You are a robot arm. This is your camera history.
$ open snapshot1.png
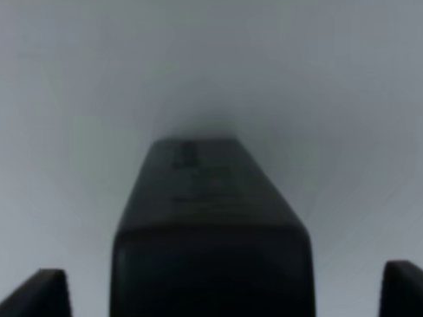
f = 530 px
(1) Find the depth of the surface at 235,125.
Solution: roughly 20.9 cm
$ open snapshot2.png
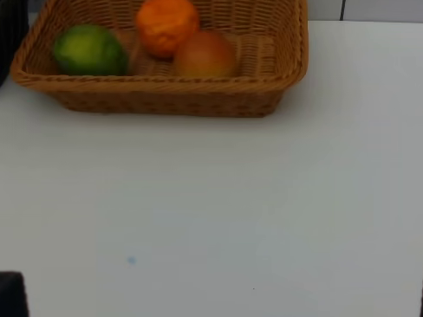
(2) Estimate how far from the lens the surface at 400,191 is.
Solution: roughly 48.8 cm
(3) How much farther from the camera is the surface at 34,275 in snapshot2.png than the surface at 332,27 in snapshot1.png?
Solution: 23.4 cm
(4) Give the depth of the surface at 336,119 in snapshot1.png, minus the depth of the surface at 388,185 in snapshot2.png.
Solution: -28.1 cm
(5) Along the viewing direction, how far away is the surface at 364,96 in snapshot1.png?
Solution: roughly 21.3 cm
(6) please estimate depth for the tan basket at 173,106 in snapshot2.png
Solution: roughly 55.2 cm
